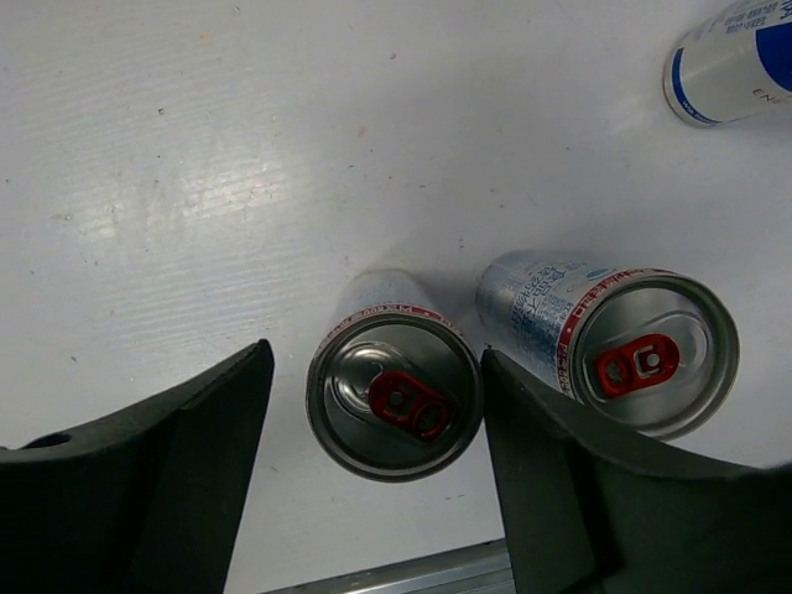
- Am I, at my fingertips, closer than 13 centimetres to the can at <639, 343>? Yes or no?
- yes
